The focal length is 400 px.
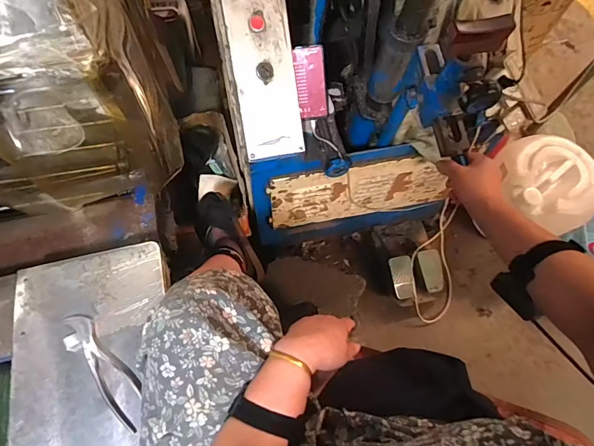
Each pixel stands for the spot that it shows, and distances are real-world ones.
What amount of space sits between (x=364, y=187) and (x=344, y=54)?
48.9 cm

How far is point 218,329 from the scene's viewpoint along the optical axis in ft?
1.607

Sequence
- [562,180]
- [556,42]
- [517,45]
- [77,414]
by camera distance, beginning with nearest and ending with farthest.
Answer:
[77,414], [517,45], [562,180], [556,42]

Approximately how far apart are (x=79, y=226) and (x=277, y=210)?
19.85 inches

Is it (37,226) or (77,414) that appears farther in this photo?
(37,226)

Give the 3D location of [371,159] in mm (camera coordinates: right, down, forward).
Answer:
(185, -156, 994)

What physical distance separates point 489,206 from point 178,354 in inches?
17.91

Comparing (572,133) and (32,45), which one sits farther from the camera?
(572,133)

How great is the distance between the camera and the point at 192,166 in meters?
1.133

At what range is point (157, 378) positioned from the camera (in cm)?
46.5

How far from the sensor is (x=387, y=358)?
2.059 feet

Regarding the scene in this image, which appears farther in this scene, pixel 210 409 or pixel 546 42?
pixel 546 42

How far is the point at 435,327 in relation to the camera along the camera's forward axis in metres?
1.492

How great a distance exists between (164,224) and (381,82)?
0.582m

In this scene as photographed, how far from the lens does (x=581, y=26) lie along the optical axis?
190.0 cm

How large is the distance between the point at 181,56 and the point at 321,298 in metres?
0.946

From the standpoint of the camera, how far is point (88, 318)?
2.000 ft

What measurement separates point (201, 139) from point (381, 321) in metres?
0.838

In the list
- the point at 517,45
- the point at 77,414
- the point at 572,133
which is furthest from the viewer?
the point at 572,133

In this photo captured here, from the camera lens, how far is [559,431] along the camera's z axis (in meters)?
0.606

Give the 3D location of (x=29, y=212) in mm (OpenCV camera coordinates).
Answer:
(-508, -21, 765)

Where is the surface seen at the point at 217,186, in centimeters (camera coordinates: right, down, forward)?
(-22.6, -10.4, 114.3)

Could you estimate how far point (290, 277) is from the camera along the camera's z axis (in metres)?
1.253
